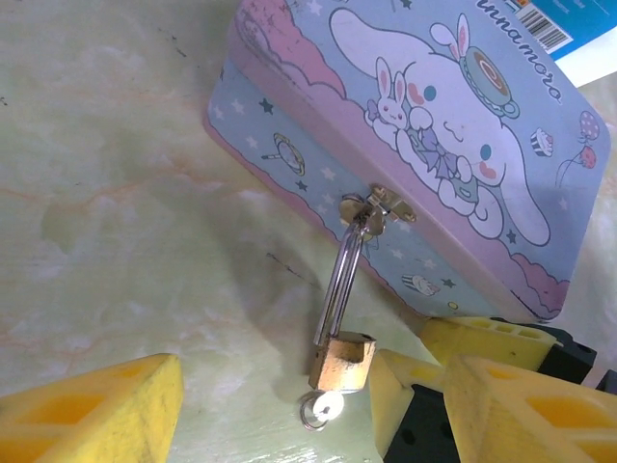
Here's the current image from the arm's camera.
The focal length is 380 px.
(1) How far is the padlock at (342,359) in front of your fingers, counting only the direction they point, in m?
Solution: 0.048 m
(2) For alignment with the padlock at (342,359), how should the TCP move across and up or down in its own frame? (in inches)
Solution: right 0.5 in, down 2.2 in
